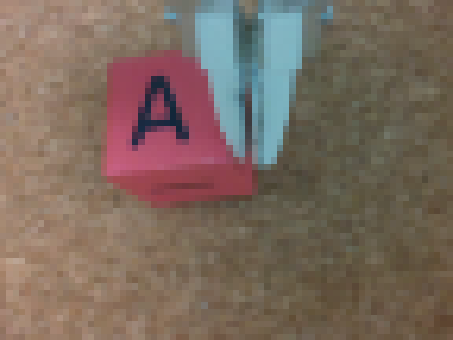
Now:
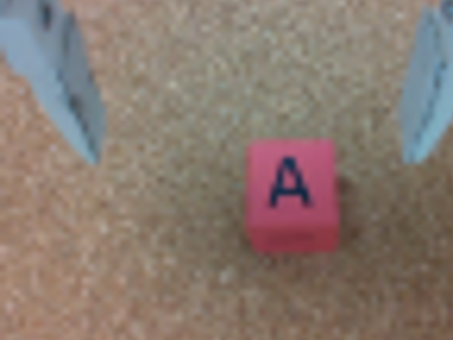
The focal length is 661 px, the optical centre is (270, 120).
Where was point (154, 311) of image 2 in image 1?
out of view
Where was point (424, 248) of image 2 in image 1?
[244, 207]
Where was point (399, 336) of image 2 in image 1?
[195, 324]
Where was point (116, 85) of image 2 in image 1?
out of view
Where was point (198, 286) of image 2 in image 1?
out of view
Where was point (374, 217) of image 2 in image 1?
hidden
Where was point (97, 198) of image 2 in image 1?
out of view
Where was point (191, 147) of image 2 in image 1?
out of view
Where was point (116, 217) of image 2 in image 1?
out of view
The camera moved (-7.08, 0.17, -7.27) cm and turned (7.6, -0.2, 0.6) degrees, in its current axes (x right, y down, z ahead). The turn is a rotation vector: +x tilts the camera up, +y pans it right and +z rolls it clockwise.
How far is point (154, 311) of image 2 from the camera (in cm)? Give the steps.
Match in image 1: out of view, so can't triangulate
Estimated depth ≈ 27.3 cm
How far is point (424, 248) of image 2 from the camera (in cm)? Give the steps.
Match in image 1: (244, 207)
Lens distortion: small
With the camera's turn undone = (244, 207) rotated by (-7.6, 0.2, -0.6) degrees = (247, 299)
Disparity in x = 247 - 424 = -177 px
Pixels from centre = 247 - 270 = -23 px
Depth = (focal length * move right - pixels from centre * move ahead) / disparity = (661 * (-7.08) - (-23) * (-7.27)) / (-177) = (-4679.88 - 167.21) / (-177) = -4847.09 / (-177) = 27.4 cm
